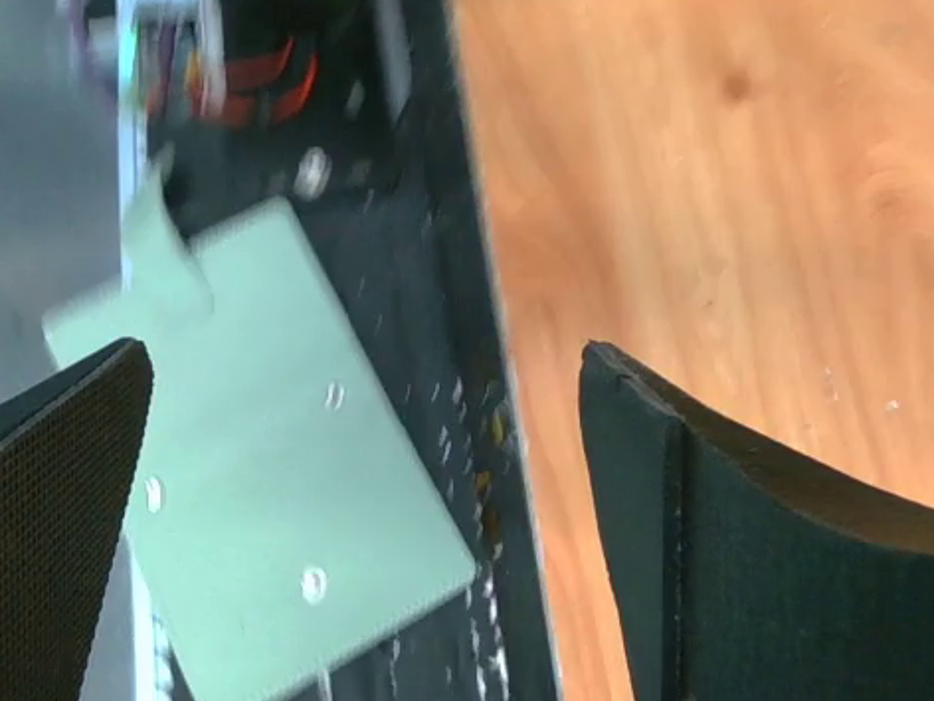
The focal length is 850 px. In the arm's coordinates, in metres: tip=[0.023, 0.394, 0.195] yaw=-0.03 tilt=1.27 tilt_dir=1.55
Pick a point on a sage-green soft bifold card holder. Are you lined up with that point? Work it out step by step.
Sage-green soft bifold card holder: at (291, 533)
Spot straight below the gripper: (397, 492)
Offset right in the picture ≈ -0.038 m
Offset up in the picture ≈ -0.013 m
Picture right, in the arm's axes = (cos(yaw), sin(yaw)) = (cos(-0.03), sin(-0.03)) = (1.000, -0.030)
Picture up, in the arm's axes = (-sin(yaw), cos(yaw)) = (0.030, 1.000)
Move = offset right × picture right + offset up × picture up = -0.038 × (1.000, -0.030) + (-0.013) × (0.030, 1.000) = (-0.038, -0.012) m
Target = tip + move = (0.023, 0.394) + (-0.038, -0.012) = (-0.015, 0.382) m
Distance to move = √((-0.038)² + (-0.012)²) = 0.040 m
Lined up (within 0.02 m)? 0.040 ≥ 0.02, so no
